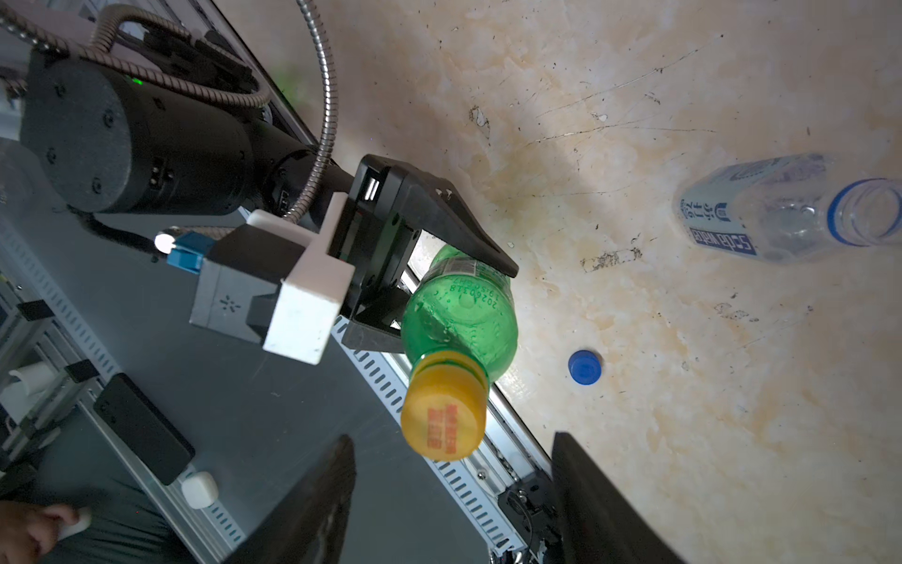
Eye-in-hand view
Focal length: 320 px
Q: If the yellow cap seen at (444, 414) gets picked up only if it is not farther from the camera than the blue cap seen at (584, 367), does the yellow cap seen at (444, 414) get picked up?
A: yes
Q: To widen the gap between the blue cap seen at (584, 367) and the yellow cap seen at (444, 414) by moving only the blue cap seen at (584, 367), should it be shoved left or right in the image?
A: right
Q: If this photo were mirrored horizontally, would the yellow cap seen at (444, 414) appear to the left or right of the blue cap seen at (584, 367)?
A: right
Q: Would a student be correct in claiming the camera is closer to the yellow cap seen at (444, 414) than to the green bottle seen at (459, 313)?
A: yes
